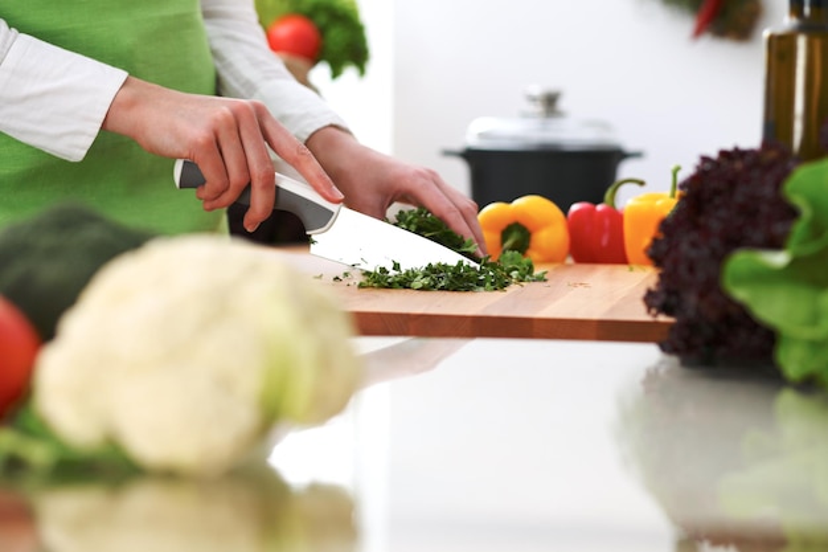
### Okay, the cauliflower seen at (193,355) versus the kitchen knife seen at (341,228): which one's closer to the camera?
The cauliflower

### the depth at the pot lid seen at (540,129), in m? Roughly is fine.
3.5 m

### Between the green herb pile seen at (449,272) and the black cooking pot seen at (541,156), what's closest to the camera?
The green herb pile

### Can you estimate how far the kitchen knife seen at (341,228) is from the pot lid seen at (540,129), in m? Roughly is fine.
1.7 m

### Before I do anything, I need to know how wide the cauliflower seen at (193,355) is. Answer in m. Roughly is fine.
0.2 m

